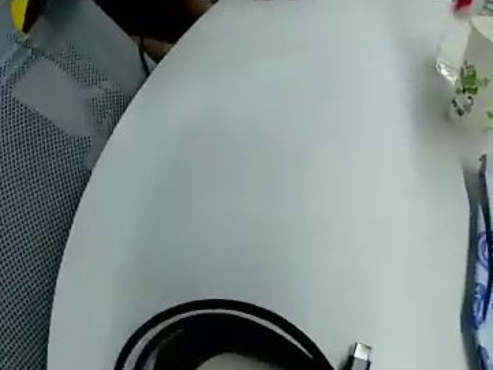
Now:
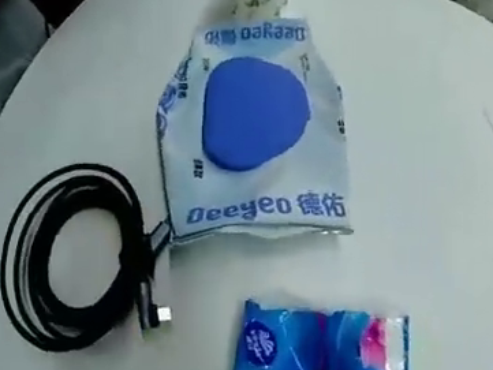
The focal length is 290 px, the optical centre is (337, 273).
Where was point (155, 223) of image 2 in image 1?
out of view
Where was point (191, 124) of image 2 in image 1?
out of view
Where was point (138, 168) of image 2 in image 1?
out of view
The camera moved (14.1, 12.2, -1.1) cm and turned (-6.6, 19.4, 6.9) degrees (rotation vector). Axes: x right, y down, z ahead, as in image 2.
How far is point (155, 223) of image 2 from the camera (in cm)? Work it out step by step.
Same point in image 1: out of view, so can't triangulate
Depth by eye ≈ 14.5 cm
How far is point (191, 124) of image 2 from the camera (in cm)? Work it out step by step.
Same point in image 1: out of view, so can't triangulate
Depth by eye ≈ 16.4 cm
